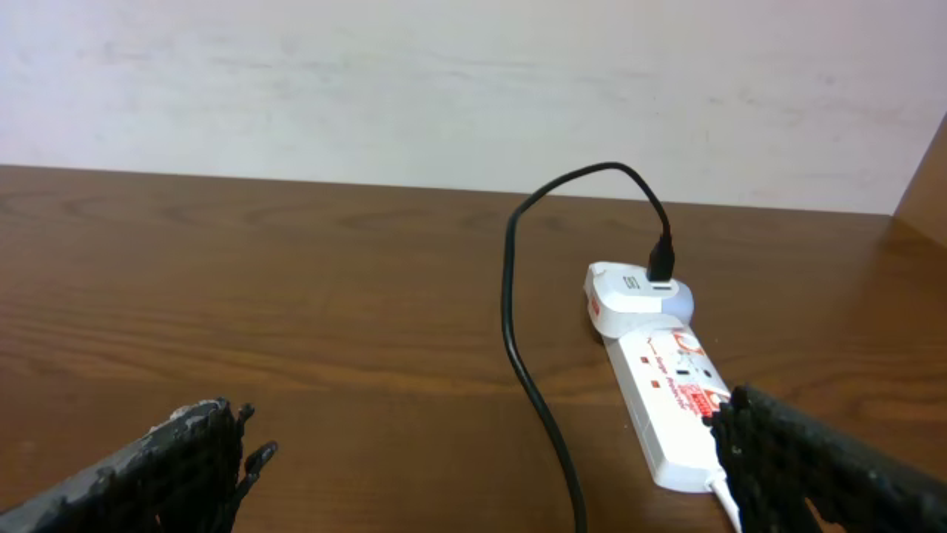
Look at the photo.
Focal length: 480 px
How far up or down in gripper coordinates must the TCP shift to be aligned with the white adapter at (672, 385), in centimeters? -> 12.3 centimeters down.
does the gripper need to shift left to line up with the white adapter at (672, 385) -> no
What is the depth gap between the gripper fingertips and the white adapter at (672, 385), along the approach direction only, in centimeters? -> 17.1 centimeters forward.
